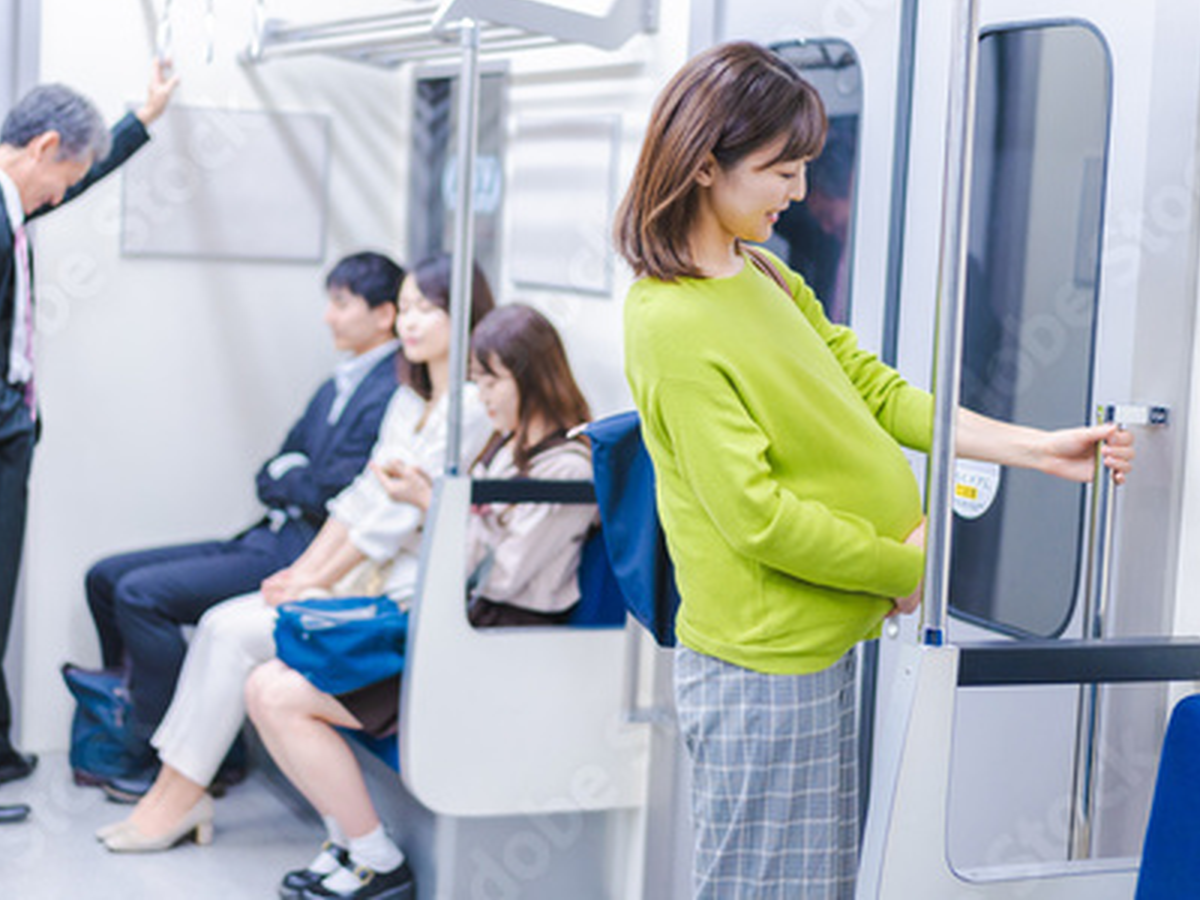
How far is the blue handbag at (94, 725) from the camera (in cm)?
478.5
